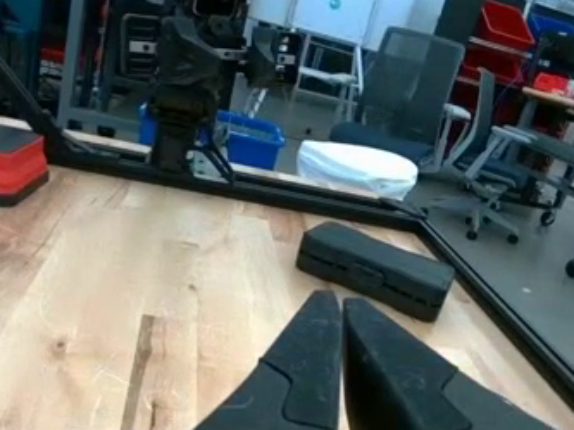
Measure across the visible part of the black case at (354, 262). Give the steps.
Actual size ≈ 15.5 cm
Endpoints: (301, 242), (445, 296)
Apparent size = √((445 - 301)² + (296 - 242)²) = 154 px
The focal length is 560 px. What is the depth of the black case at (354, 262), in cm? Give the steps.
Depth = focal length × actual size / apparent size = 560 × 15.5 / 154 = 56.4 cm
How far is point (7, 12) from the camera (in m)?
2.280
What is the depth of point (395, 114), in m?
3.160
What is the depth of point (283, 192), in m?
0.791
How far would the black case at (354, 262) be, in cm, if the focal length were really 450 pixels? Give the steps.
Depth = focal length × actual size / apparent size = 450 × 15.5 / 154 = 45.3 cm
